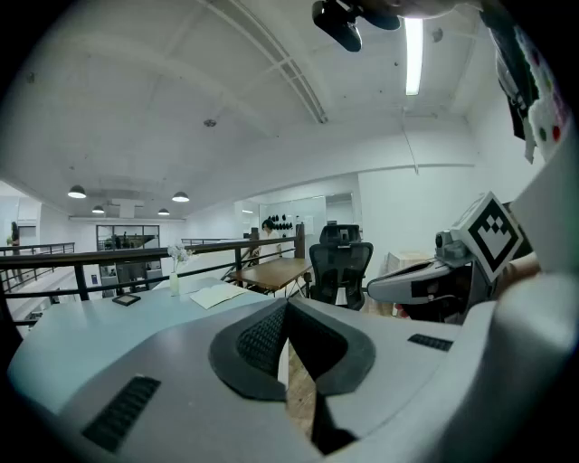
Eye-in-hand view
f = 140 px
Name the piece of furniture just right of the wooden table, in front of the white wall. Black office chair
Work out which of the point at (274, 189) and the point at (374, 174) is closer to the camera. The point at (374, 174)
what is the distance from camera to the point at (228, 158) minus the distance to the point located at (215, 296) 2.89 m
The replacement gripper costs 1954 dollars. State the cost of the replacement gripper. 1954 dollars
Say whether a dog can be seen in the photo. No, there is no dog in view.
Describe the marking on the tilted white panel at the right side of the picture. Black and white square marker pattern
Distance, the point at (280, 159) to the point located at (215, 296)? 2.98 m
